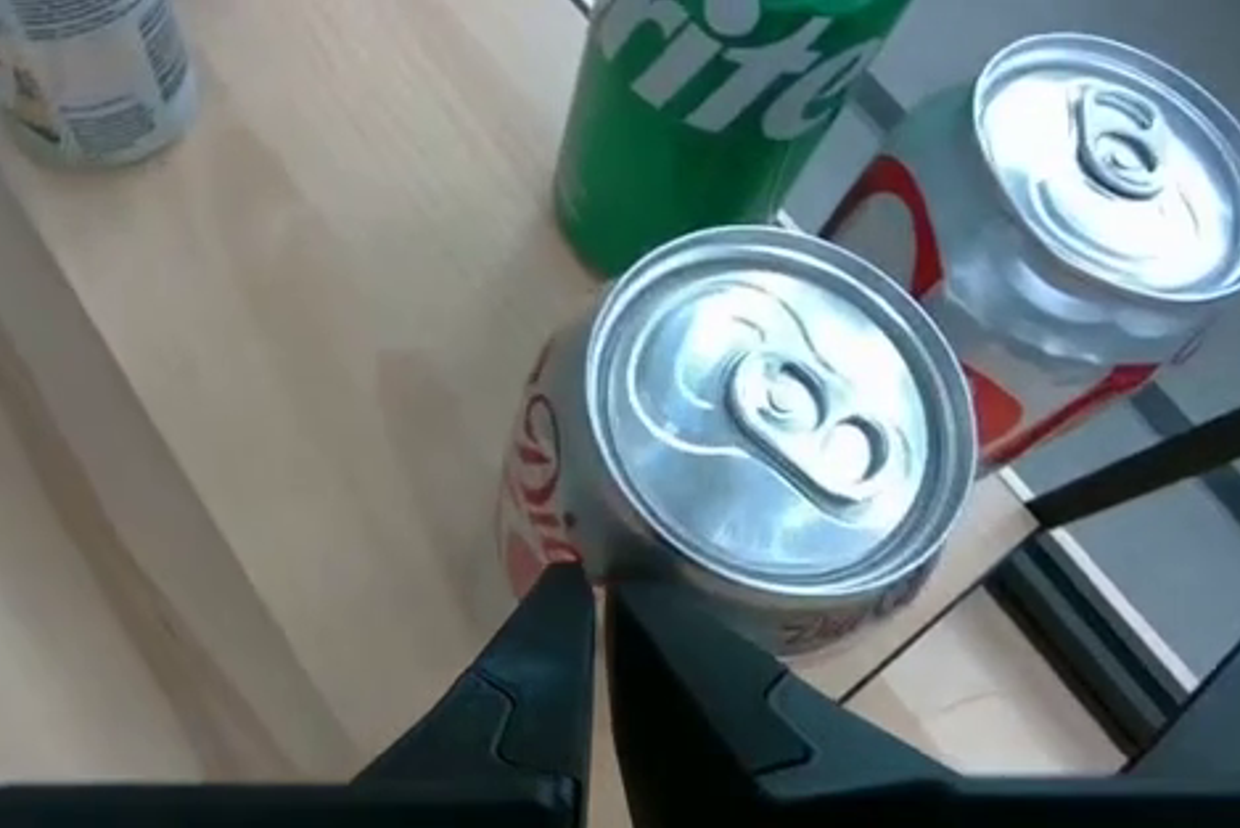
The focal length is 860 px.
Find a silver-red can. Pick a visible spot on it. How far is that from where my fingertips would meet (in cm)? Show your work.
Where the fingertips would meet: at (620, 608), depth ≈ 10.9 cm
Silver-red can: at (1064, 202), depth ≈ 13.4 cm
Forward = object depth - fingertip depth = 13.4 - 10.9 = 2.5 cm
Right of the fingertips ≈ 7.2 cm
Down from the fingertips ≈ -5.9 cm
Total distance = sqrt(forward^2 + right^2 + down^2) = sqrt(2.5^2 + 7.2^2 + (-5.9)^2) = 9.6 cm
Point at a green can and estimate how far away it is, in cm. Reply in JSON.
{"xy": [717, 70], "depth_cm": 17.8}
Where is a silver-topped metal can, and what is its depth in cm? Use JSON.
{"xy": [741, 456], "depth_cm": 11.0}
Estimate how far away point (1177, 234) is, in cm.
13.5
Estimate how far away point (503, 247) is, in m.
0.262
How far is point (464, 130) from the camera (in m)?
0.277
